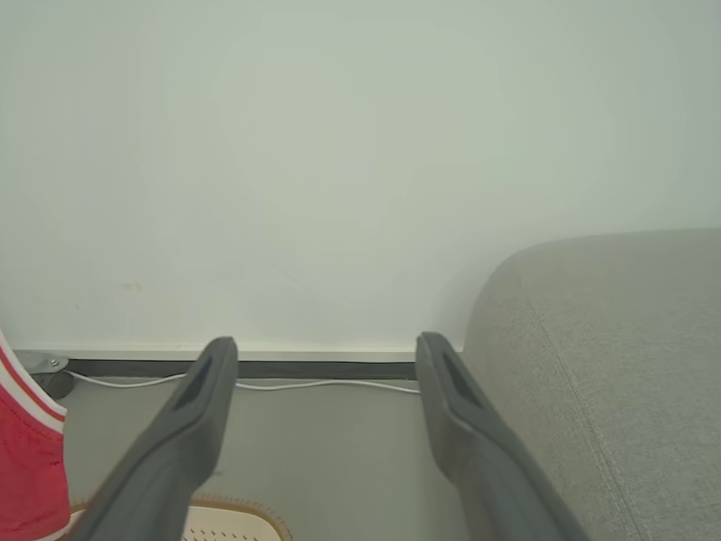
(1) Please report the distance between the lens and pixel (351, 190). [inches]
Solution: It's about 26.2 in away.
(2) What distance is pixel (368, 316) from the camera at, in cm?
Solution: Around 77.8 cm.
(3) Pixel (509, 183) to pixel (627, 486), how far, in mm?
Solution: The distance is about 468 mm.
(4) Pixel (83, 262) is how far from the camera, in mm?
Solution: It's about 746 mm away.
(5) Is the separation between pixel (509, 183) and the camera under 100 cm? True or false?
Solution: true
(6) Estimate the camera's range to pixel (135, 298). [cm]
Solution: Pixel (135, 298) sits about 78.1 cm away.
